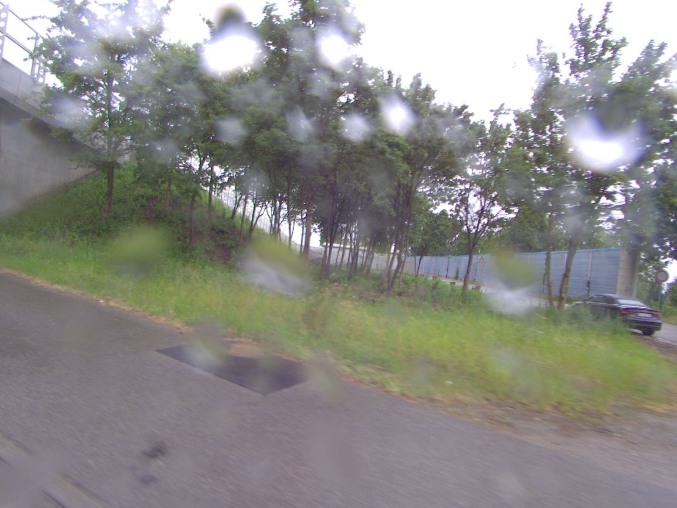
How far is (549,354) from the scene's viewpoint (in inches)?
253

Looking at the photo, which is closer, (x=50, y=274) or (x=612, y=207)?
(x=50, y=274)

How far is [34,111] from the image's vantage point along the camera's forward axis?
68.0ft

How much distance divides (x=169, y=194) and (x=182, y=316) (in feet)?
57.8

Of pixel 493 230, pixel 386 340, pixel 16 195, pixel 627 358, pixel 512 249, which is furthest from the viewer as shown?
pixel 512 249

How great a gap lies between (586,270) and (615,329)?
2505 cm

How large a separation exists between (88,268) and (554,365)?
1173 centimetres

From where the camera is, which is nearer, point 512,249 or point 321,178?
point 321,178

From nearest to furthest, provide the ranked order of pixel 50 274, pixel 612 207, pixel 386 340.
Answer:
pixel 386 340, pixel 50 274, pixel 612 207

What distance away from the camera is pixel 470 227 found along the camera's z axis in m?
28.7

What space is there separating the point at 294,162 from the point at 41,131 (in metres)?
19.4

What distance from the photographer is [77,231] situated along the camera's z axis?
1884cm

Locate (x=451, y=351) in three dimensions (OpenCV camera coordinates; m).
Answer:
(1.68, 1.39, 6.15)

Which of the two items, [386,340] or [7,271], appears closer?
[386,340]

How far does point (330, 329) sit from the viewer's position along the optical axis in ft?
23.0

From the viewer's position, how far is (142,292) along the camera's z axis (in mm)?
9105

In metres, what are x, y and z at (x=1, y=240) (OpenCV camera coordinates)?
(-13.02, -0.51, 16.27)

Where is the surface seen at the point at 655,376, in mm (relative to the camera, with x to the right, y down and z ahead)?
(5243, 1950, 6805)

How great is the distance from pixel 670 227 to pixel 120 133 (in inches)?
1151

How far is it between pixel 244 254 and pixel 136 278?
1332cm

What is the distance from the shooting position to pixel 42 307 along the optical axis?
7.01 meters

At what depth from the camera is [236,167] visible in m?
14.9

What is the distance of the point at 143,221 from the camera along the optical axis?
2193 cm
